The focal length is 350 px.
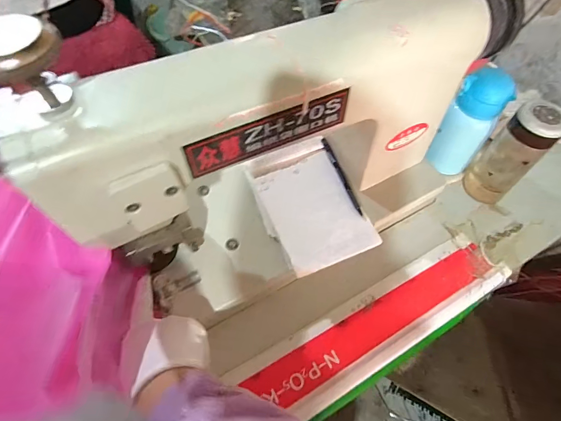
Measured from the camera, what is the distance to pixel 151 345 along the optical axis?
345 mm

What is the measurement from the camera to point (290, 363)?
44.2cm

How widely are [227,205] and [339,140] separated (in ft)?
0.63

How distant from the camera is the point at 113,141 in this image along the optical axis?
0.26m

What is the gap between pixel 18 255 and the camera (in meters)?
0.35

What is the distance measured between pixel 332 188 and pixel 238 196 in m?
0.14

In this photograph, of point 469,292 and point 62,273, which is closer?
point 62,273

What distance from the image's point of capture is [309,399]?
41.9 cm

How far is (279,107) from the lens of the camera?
29.7cm

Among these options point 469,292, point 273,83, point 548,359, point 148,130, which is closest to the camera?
point 148,130

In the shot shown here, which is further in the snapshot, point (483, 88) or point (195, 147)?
point (483, 88)

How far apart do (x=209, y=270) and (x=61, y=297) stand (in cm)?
16.2

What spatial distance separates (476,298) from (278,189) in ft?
1.04

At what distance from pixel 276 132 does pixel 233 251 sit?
7.79 inches

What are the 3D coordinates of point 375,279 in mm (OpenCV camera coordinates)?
(138, 99, 499)

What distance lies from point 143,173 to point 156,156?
0.67 inches

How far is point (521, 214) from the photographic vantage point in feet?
1.80

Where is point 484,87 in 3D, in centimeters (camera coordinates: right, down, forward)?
(28.3, -17.2, 46.5)

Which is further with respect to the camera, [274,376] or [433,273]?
[433,273]

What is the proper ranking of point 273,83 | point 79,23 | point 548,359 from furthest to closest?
1. point 79,23
2. point 548,359
3. point 273,83

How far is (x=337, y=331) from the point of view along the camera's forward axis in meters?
0.46

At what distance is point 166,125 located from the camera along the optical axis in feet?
0.88

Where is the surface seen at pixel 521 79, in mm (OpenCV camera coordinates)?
(563, -308, 776)
